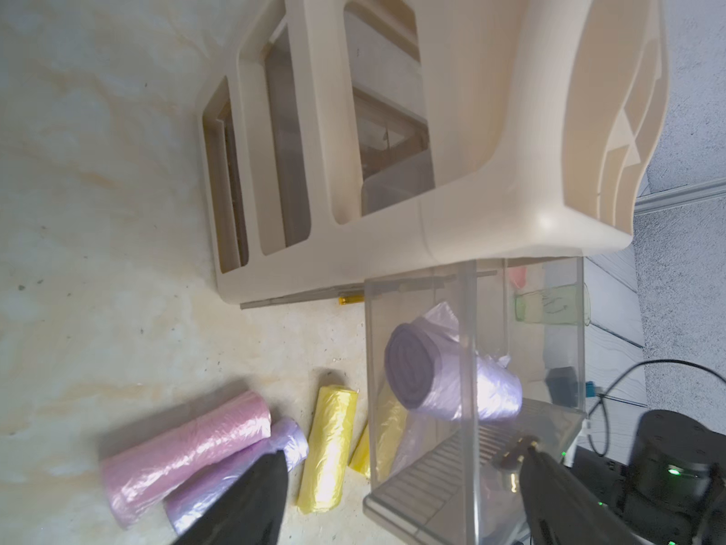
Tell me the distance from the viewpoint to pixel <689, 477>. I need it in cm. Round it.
It's about 21 centimeters away.
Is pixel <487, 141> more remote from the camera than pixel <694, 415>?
no
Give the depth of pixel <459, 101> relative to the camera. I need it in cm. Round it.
About 10 centimeters.
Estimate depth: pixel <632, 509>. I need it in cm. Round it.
I'd estimate 24 centimeters.
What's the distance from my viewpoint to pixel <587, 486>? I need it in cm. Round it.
That's 28 centimeters.
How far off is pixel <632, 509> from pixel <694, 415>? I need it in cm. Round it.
roughly 55 centimeters
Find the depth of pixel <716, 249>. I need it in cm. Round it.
60 centimeters.
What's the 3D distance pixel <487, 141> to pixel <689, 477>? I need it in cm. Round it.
About 31 centimeters, straight-line.
